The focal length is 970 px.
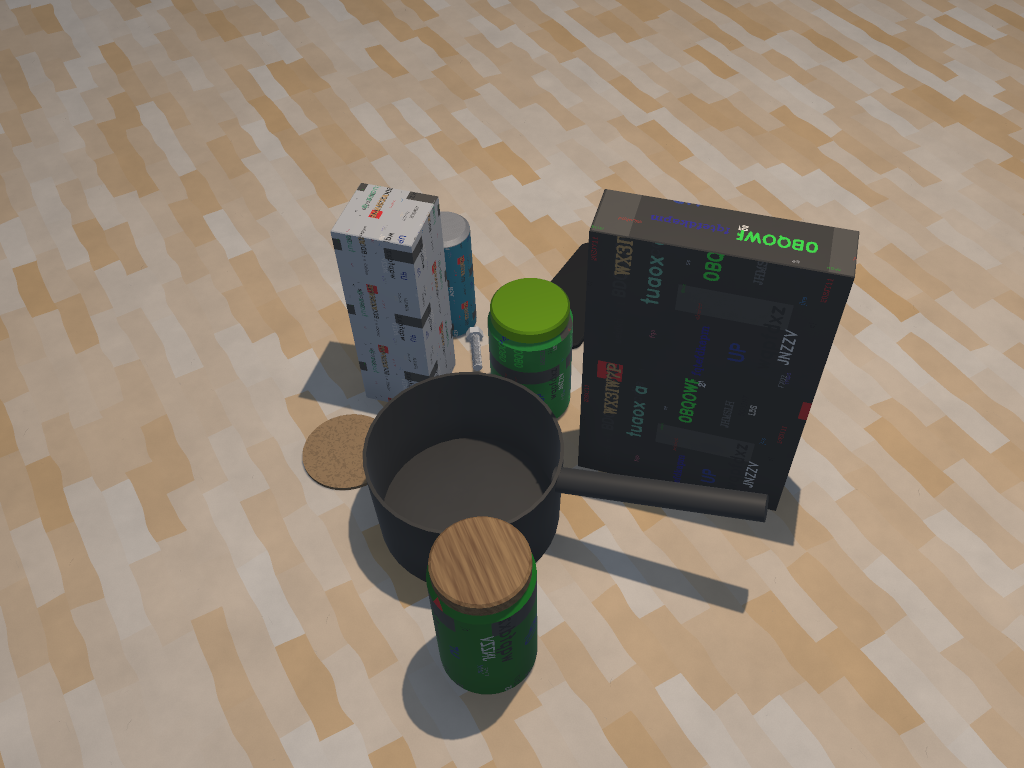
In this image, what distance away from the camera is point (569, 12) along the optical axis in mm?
1453

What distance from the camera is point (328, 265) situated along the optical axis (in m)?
1.106

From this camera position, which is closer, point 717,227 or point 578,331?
point 717,227

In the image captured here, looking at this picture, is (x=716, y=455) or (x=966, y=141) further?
(x=966, y=141)

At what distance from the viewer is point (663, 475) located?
0.888m

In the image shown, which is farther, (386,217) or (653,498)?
(386,217)

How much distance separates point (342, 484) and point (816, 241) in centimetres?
47.7

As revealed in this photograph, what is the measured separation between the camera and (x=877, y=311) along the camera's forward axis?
3.407ft

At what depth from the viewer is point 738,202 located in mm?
1160

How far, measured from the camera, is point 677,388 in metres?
0.793

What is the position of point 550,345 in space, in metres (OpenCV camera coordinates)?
(0.034, -0.034, 0.862)

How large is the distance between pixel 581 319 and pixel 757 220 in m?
0.353

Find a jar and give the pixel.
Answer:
(484, 604)

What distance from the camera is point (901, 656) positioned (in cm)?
78.8

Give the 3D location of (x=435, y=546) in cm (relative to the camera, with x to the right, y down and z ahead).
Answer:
(-5.5, 11.7, 69.5)

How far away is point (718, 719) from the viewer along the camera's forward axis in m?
0.758

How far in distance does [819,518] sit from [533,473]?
0.861ft

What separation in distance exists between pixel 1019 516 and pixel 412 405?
1.821ft
